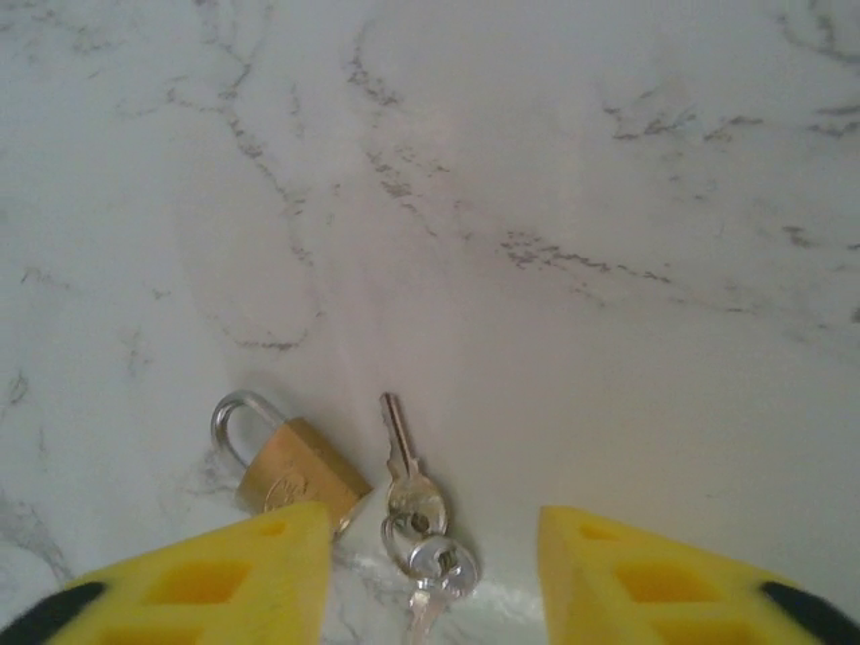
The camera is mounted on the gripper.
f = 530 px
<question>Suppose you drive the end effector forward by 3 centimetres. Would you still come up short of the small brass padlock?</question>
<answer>no</answer>
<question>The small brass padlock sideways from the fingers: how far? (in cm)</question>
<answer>left by 2.9</answer>
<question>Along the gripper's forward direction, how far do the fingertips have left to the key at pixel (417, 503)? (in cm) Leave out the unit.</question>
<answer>1.6</answer>
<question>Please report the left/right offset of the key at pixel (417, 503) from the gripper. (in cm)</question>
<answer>left by 0.3</answer>
